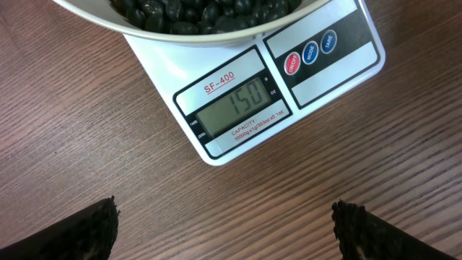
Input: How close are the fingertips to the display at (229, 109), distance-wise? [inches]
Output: 3.3 in
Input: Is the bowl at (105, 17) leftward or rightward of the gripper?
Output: Left
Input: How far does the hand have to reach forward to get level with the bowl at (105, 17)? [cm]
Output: 2.2 cm
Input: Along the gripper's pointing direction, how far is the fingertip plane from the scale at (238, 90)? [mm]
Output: 88 mm
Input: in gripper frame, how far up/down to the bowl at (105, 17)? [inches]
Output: Up: 2.8 in
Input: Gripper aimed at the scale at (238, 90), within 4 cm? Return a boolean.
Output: True
